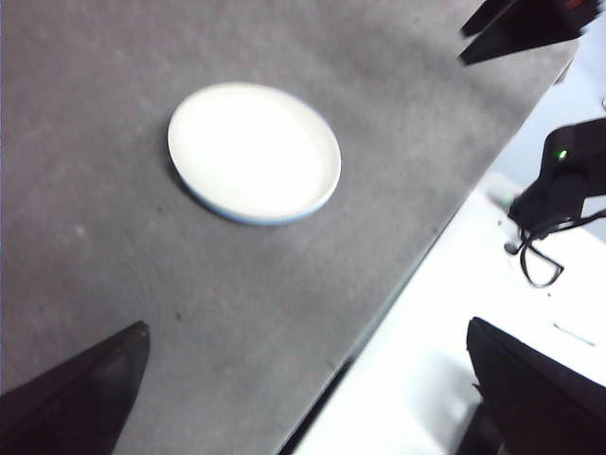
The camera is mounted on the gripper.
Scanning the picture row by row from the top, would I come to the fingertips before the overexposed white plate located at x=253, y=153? No.
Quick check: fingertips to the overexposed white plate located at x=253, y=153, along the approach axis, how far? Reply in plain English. The overexposed white plate lies ahead of the gripper tips, along the gripper axis, by 42.0 centimeters.
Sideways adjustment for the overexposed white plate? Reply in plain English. I need to move sideways to line up with the overexposed white plate, and the move is 7.1 centimeters to the left.
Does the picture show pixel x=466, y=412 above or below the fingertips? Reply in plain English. In the picture, pixel x=466, y=412 is below the fingertips.
